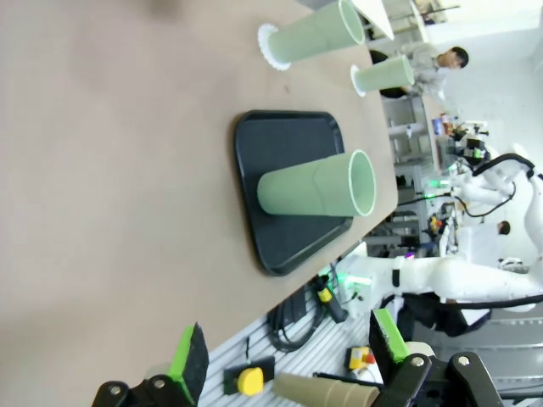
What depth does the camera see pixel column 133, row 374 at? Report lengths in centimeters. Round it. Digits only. 29
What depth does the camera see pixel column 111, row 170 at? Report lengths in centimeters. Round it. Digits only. 29
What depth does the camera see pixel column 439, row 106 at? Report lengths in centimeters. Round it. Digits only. 223
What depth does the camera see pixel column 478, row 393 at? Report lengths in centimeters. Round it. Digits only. 7
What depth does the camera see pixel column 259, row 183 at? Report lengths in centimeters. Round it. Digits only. 47
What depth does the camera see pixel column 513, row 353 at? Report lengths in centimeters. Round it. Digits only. 249
